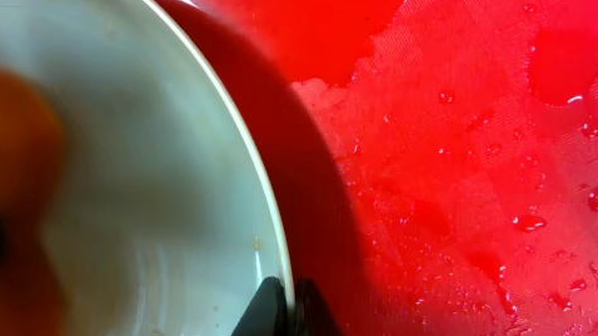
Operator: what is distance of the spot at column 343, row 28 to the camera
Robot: 92 millimetres.
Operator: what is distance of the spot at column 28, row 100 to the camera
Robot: 115 millimetres.
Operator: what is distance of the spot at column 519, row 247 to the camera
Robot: 90 millimetres.
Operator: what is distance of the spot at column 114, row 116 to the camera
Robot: 109 millimetres.
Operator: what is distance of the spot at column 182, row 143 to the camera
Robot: 104 millimetres.
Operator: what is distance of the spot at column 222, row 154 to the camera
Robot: 101 millimetres.
